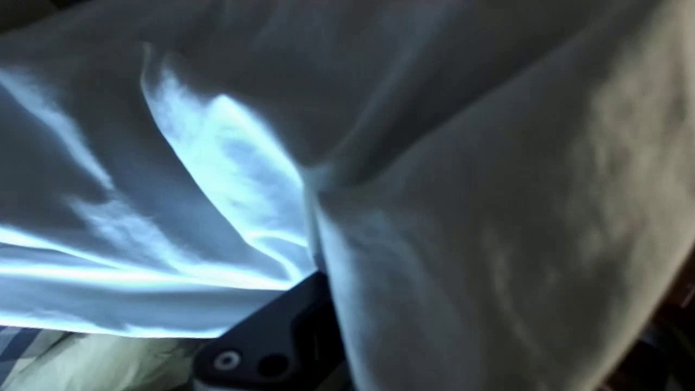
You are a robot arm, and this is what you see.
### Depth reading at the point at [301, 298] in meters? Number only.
0.104

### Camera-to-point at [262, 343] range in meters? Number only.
0.089

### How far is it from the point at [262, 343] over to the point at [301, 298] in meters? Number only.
0.018

